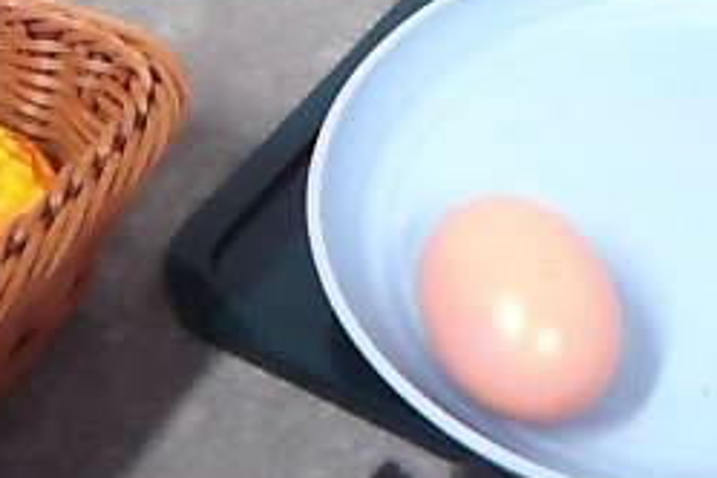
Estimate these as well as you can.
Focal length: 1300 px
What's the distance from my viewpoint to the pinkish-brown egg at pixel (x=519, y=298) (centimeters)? Roughly 28.4 cm from the viewpoint.
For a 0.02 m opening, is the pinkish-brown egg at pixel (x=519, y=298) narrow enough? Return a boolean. false
